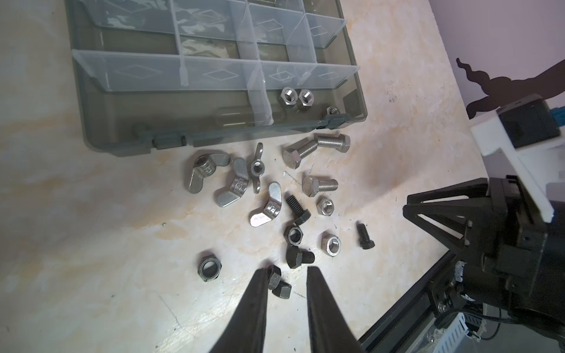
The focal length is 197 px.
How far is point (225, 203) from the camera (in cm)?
21.6
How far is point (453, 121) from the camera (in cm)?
46.5
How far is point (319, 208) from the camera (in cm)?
26.5
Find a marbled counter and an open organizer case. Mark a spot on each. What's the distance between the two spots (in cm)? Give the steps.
Marbled counter: pixel (91, 229), depth ~ 17.3 cm
Open organizer case: pixel (101, 122), depth ~ 17.0 cm
Difference across the image ~ 8.8 cm
Depth difference = 17.3 - 17.0 = 0.3 cm
Total distance = sqrt(difference across the image**2 + depth difference**2) = sqrt(8.8**2 + 0.3**2) = 8.8 cm
